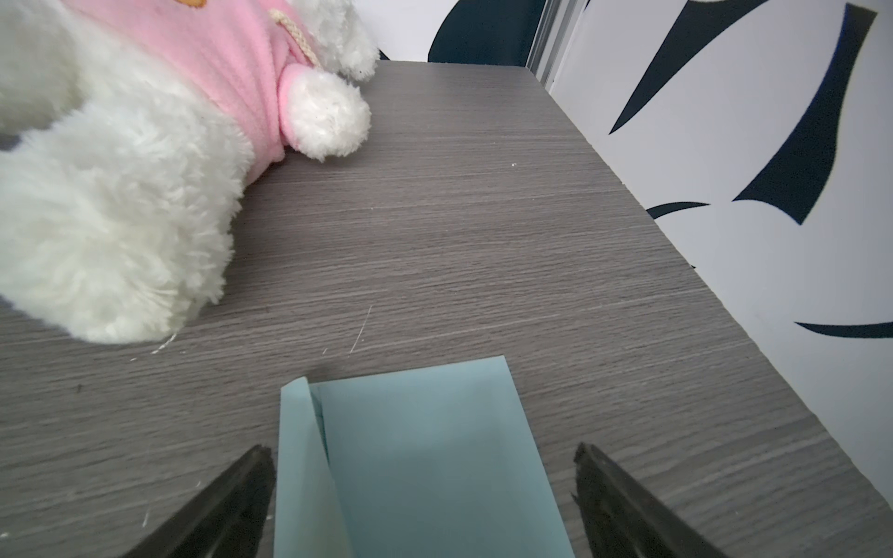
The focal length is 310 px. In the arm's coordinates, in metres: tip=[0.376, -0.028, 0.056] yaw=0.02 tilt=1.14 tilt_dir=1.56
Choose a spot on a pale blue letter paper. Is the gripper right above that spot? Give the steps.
Pale blue letter paper: pixel (435, 482)
Spot straight below the gripper: (423, 482)
Offset right in the picture ≈ 0.004 m
Offset up in the picture ≈ 0.000 m
Picture right, in the arm's axes = (cos(yaw), sin(yaw)) = (cos(0.02), sin(0.02)) = (1.000, 0.020)
Picture up, in the arm's axes = (-sin(yaw), cos(yaw)) = (-0.020, 1.000)
Move = offset right * picture right + offset up * picture up = 0.004 * (1.000, 0.020) + 0.000 * (-0.020, 1.000) = (0.004, 0.000) m
Goal = tip + move = (0.376, -0.028) + (0.004, 0.000) = (0.380, -0.028) m
Distance to move = sqrt(0.004^2 + 0.000^2) = 0.004 m
Lined up (within 0.02 m)? 0.004 < 0.02, so yes
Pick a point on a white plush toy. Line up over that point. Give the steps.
White plush toy: pixel (111, 216)
Spot straight below the gripper: (423, 482)
Offset right in the picture ≈ -0.107 m
Offset up in the picture ≈ 0.056 m
Picture right, in the arm's axes = (cos(yaw), sin(yaw)) = (cos(0.02), sin(0.02)) = (1.000, 0.020)
Picture up, in the arm's axes = (-sin(yaw), cos(yaw)) = (-0.020, 1.000)
Move = offset right * picture right + offset up * picture up = -0.107 * (1.000, 0.020) + 0.056 * (-0.020, 1.000) = (-0.108, 0.054) m
Goal = tip + move = (0.376, -0.028) + (-0.108, 0.054) = (0.268, 0.026) m
Distance to move = sqrt((-0.108)^2 + 0.054^2) = 0.121 m
Already lined up (within 0.02 m)? 0.121 >= 0.02, so no
